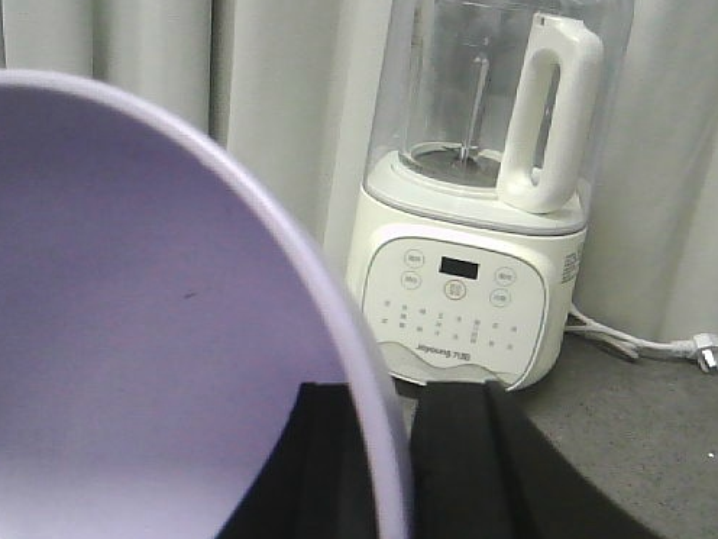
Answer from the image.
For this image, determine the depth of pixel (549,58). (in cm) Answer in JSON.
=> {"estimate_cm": 54.1}
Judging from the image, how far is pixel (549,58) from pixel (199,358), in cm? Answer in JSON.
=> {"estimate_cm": 46.2}
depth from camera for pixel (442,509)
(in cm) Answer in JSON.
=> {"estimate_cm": 8.6}
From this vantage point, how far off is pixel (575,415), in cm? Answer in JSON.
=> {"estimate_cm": 62.7}
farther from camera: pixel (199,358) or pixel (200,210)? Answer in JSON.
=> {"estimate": "pixel (199,358)"}
